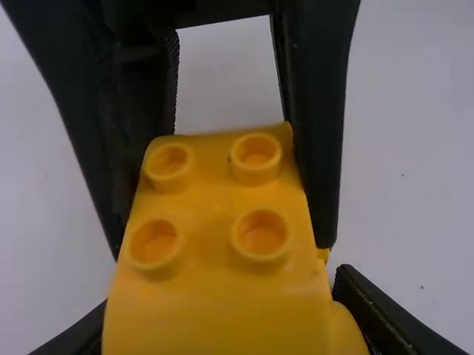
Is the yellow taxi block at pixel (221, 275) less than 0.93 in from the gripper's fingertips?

no

